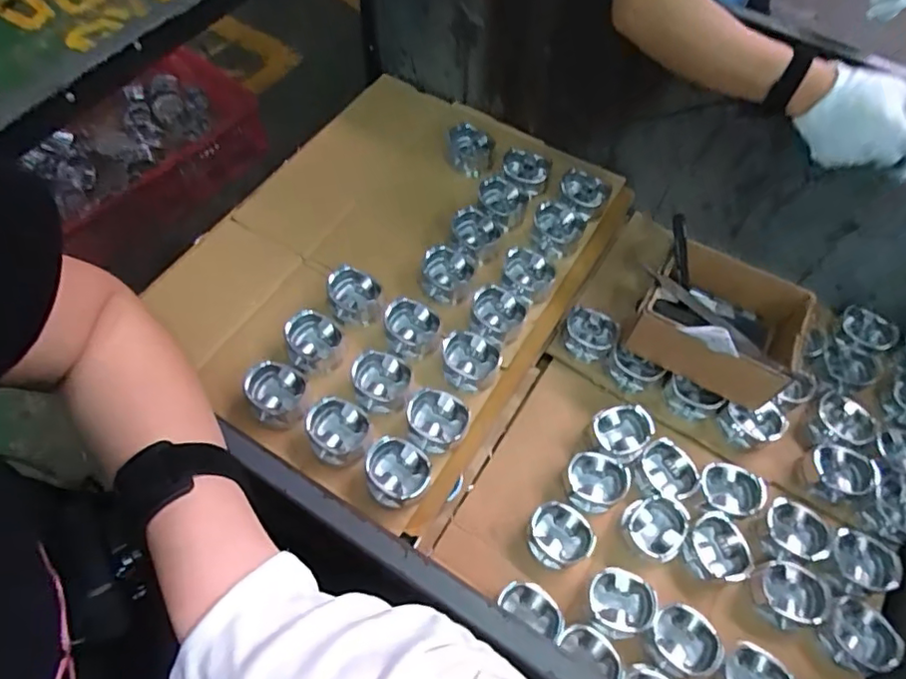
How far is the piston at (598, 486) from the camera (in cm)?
74.7
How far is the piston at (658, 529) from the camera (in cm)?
72.6
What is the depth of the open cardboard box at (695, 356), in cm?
78.8
